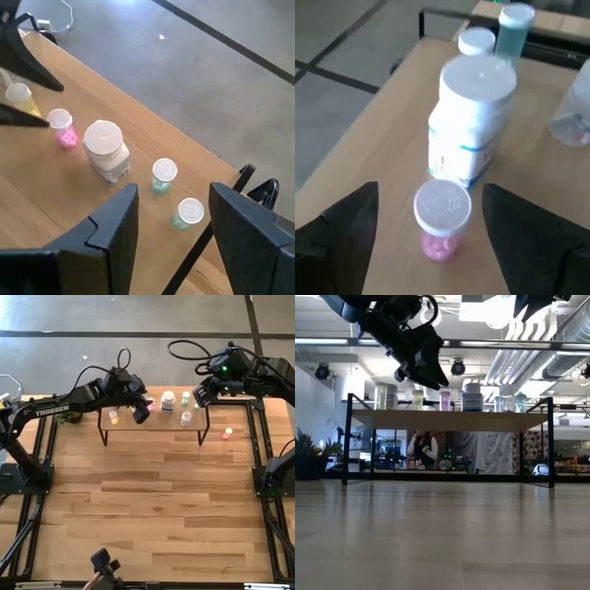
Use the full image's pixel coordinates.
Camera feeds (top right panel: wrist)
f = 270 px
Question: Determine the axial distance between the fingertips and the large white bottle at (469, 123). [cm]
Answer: roughly 3.7 centimetres

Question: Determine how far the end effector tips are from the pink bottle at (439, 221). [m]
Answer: roughly 0.014 metres

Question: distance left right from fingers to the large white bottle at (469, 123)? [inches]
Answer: 0.8 inches right

